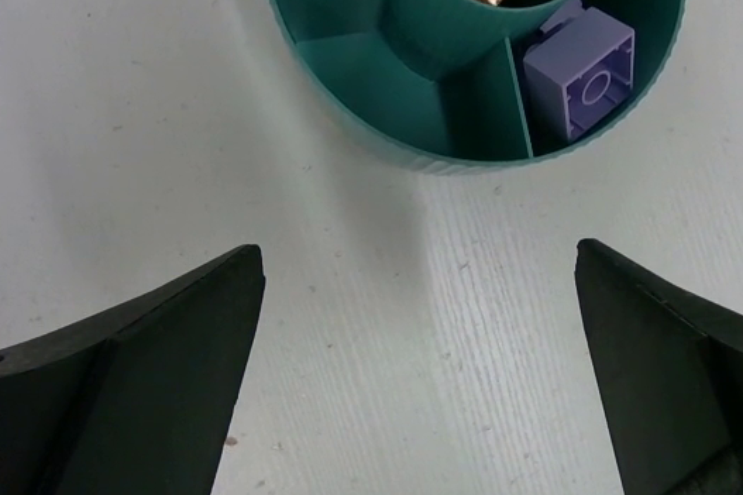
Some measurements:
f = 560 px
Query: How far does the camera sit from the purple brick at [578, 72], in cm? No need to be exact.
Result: Estimated at 17 cm.
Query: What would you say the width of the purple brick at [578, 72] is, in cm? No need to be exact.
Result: Roughly 4 cm.
